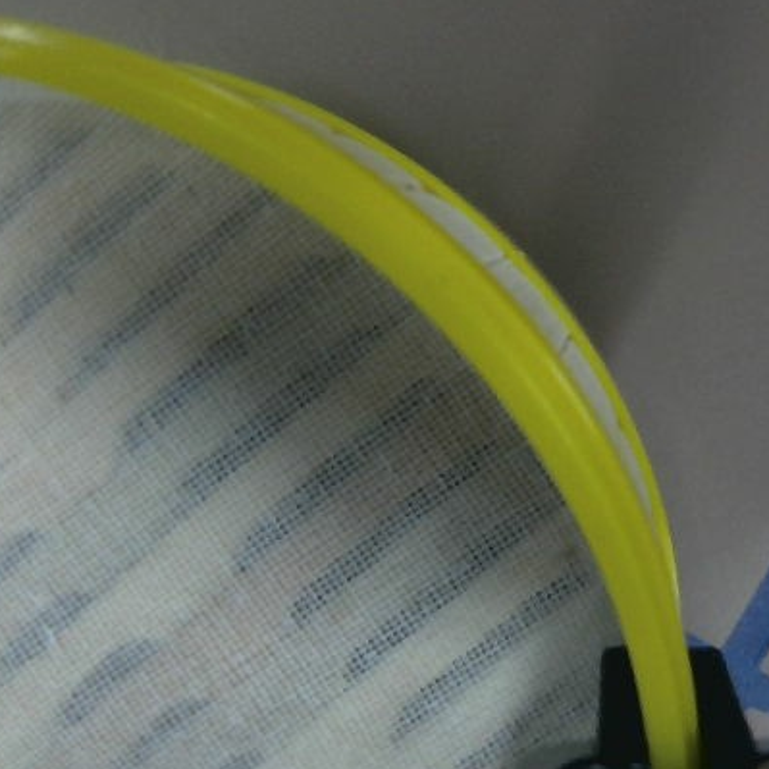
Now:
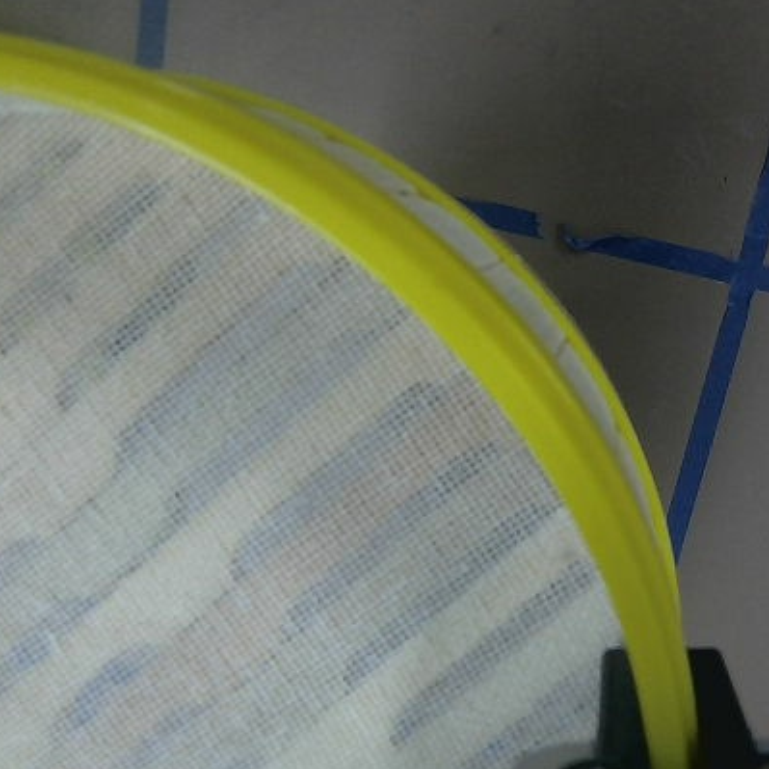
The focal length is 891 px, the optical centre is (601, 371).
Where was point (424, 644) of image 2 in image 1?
moved
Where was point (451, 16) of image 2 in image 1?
out of view
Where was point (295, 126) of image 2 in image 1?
moved
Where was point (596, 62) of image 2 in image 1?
out of view
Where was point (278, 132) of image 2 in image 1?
moved
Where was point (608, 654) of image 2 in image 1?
moved
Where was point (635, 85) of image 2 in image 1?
out of view
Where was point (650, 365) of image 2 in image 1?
out of view
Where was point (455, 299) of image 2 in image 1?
moved
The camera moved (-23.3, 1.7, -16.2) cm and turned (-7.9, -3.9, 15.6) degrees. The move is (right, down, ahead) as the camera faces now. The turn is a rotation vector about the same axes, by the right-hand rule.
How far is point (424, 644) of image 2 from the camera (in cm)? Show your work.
Same point in image 1: it moved, so can't triangulate
Depth ≈ 16.5 cm
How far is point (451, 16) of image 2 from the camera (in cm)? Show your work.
Same point in image 1: out of view, so can't triangulate
Depth ≈ 32.8 cm
